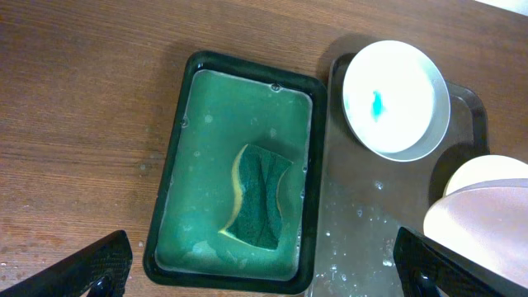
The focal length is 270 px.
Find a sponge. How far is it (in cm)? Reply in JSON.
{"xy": [260, 198], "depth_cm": 32.7}
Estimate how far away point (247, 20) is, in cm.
40.8
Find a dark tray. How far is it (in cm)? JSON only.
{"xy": [346, 223], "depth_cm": 37.1}
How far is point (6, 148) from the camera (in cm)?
29.5
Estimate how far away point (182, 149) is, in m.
0.335
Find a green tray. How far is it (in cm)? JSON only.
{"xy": [177, 133], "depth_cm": 33.5}
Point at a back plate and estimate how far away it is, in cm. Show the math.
Location: (396, 99)
Edge pixels: (396, 41), (396, 161)
Span in pixels = 161 - 41 = 120 px
True span ≈ 19.9 cm
Distance = focal length * true span / span in pixels = 270 * 19.9 / 120 = 44.8 cm
